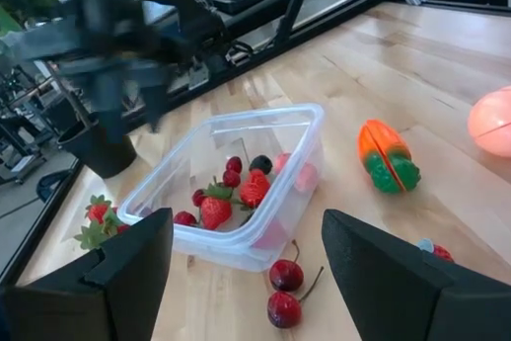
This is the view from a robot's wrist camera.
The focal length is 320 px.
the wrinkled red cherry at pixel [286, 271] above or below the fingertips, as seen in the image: Below.
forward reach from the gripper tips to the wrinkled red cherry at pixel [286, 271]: 9.9 cm.
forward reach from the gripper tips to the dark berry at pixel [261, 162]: 23.0 cm.
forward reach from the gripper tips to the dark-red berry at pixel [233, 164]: 24.7 cm.
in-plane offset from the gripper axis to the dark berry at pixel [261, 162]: Right 3.5 cm; down 6.0 cm.
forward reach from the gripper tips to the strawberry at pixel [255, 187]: 18.5 cm.
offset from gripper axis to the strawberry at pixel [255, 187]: Right 2.3 cm; down 6.9 cm.
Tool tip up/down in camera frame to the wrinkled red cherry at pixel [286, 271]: Down.
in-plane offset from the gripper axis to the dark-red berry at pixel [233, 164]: Right 0.4 cm; down 6.8 cm.
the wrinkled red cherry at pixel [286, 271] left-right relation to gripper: Right.
